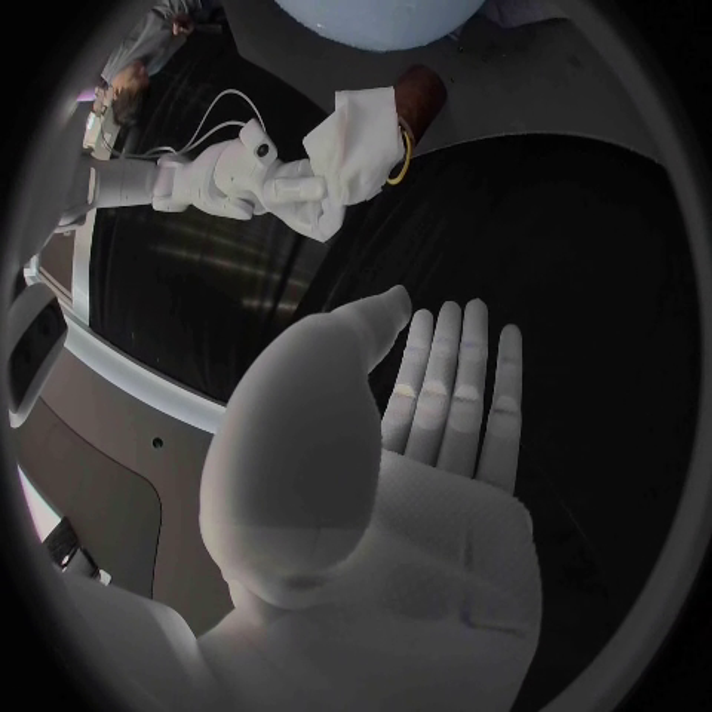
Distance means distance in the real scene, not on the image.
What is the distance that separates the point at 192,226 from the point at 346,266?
3.093 feet

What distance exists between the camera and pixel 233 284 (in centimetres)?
103.6

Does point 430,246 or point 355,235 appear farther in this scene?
point 355,235

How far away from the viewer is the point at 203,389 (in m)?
1.259

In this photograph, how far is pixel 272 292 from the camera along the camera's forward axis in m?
1.159

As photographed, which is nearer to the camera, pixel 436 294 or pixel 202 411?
pixel 436 294

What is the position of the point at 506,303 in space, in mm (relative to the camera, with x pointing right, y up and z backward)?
(399, 114, -444)

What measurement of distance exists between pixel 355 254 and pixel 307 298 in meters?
0.381

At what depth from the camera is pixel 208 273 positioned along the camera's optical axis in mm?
942

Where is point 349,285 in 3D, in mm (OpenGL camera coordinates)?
(-47, 333, -1150)

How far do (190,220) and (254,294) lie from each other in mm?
525

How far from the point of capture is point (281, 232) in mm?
1017

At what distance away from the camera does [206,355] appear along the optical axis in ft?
3.783

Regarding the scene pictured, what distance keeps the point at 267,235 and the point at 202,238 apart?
381 mm

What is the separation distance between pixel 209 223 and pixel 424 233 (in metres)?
1.093

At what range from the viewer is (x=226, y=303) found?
3.496 feet

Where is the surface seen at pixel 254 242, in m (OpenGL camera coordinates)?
(-0.581, 0.516, -0.980)

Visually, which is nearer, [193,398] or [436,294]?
[436,294]

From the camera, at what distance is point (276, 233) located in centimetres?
101.1

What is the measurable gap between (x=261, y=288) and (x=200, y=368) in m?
0.667

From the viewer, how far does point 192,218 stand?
2.531ft
